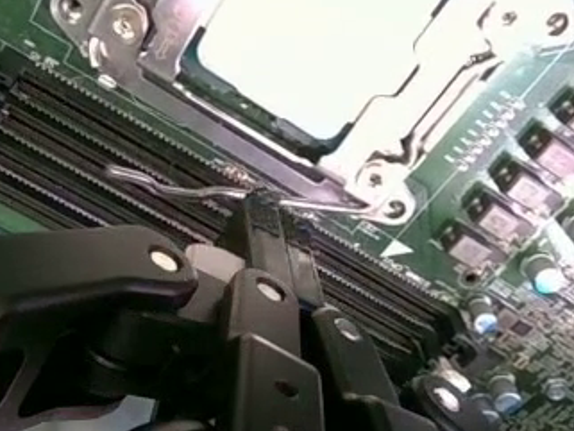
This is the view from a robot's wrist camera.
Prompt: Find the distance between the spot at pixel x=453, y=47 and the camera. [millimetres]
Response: 166

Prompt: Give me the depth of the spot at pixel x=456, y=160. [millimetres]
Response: 185

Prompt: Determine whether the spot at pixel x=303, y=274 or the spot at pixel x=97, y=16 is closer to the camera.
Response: spot at pixel x=303, y=274

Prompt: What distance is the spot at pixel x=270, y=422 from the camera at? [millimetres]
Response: 81

